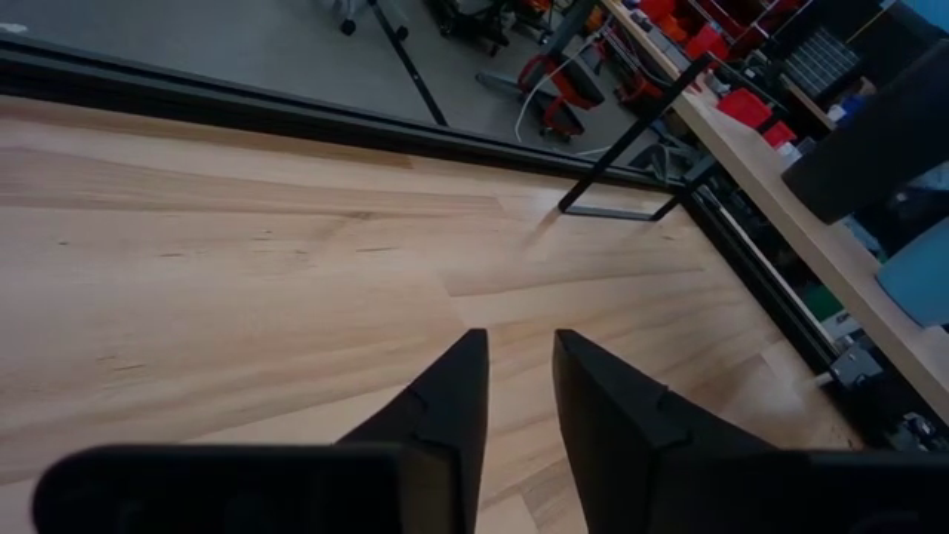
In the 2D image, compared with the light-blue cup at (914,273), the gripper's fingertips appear lower.
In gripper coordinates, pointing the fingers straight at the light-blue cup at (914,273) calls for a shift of 31.2 cm to the right and 6.6 cm down.
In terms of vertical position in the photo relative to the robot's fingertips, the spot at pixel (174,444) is further down.
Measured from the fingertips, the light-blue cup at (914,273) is 39.7 cm away.
